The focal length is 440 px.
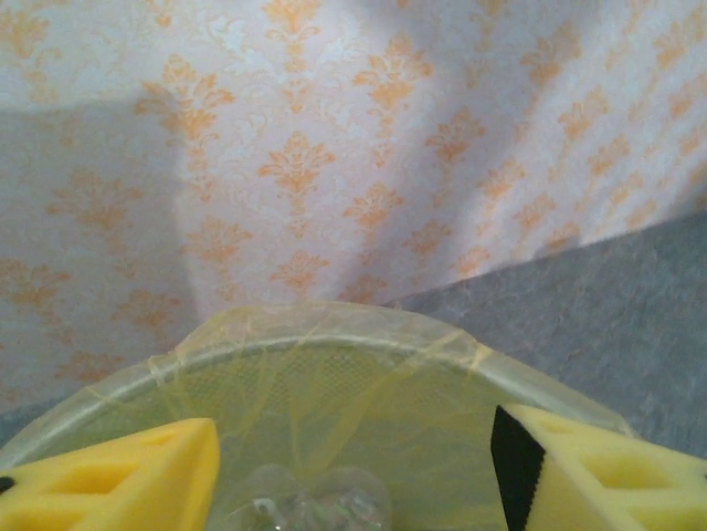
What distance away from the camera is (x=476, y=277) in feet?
1.844

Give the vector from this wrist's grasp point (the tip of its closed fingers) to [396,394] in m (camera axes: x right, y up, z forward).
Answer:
(0.019, -0.018, 0.086)

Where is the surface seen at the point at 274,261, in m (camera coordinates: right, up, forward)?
(-0.068, 0.005, 0.404)

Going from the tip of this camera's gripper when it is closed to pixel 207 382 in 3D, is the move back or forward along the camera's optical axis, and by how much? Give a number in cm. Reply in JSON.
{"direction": "forward", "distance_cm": 7.1}

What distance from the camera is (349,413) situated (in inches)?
7.71

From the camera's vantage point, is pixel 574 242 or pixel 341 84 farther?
pixel 574 242

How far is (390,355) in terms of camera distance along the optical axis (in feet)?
0.546

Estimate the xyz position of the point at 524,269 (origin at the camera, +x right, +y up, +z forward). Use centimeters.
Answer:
(23.4, -0.4, 57.6)

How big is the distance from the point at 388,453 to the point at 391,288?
1.000 feet

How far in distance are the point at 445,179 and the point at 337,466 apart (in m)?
0.276

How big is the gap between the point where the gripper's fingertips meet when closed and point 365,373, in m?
0.081

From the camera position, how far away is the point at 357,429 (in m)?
0.206

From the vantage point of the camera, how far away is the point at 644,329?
0.526 meters

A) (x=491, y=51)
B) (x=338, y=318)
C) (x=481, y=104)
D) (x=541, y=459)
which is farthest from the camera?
(x=481, y=104)

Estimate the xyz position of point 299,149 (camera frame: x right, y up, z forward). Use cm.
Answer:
(-3.6, 8.7, 32.4)

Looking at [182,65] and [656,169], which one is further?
[656,169]

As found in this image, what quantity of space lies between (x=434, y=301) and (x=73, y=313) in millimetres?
378

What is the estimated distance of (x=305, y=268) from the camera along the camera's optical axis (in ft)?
1.403

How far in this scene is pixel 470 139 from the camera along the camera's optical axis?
0.381 meters

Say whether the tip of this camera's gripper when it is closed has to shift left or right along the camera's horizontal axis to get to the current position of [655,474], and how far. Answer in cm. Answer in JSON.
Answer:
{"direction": "right", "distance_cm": 4.4}

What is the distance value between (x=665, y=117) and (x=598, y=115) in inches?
4.26

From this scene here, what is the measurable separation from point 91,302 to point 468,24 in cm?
36.1

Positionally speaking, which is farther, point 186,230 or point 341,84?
point 186,230

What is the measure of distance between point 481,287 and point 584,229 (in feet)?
0.567

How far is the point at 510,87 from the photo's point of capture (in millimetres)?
355

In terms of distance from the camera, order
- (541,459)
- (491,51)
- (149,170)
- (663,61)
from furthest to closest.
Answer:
(663,61) > (491,51) > (149,170) > (541,459)

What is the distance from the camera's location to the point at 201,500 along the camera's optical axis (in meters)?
0.086
